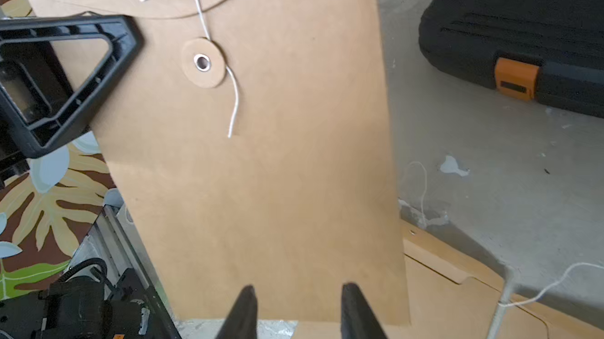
Distance from the claw tips to the black tool case located at <571, 35> is estimated at 14 inches.
